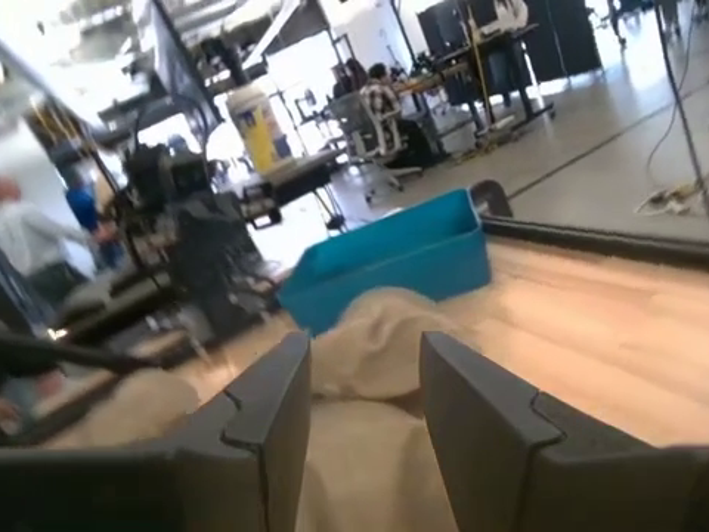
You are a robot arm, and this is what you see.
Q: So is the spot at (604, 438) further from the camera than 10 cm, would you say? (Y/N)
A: N
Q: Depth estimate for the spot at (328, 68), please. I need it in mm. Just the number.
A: 4707
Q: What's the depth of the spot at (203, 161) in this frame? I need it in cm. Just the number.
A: 55.0
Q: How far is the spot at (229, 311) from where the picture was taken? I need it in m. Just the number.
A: 0.712
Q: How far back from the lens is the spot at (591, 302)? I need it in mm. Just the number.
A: 433
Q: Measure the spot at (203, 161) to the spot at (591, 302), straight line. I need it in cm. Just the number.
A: 43.2
